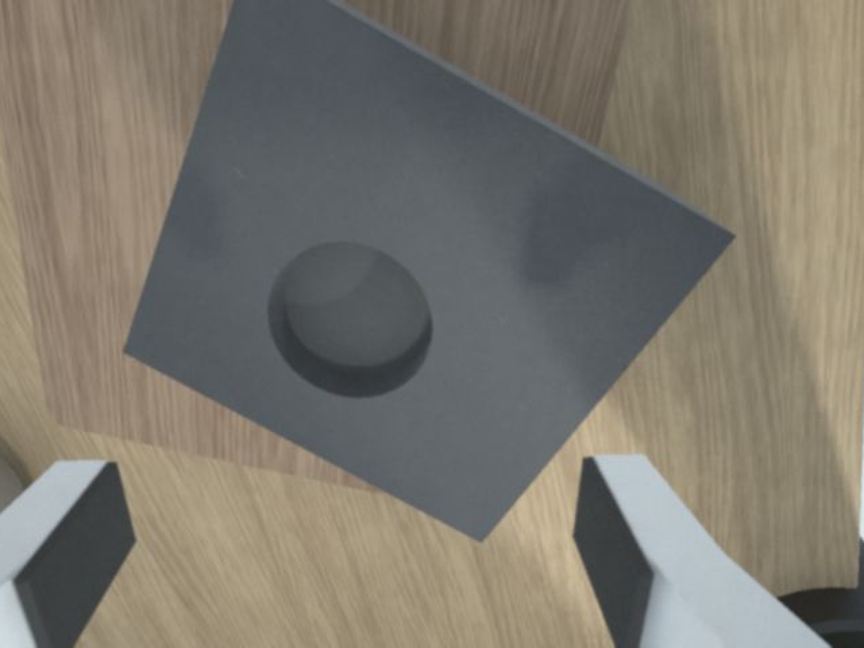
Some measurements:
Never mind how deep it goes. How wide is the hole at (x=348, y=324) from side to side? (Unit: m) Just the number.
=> 0.054
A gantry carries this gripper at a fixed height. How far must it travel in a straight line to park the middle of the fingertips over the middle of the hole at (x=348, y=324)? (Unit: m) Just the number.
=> 0.023
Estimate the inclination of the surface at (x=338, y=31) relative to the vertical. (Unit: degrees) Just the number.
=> 90
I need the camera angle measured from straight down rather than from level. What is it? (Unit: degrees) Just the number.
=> 24
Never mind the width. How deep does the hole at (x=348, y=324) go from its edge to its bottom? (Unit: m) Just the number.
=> 0.016
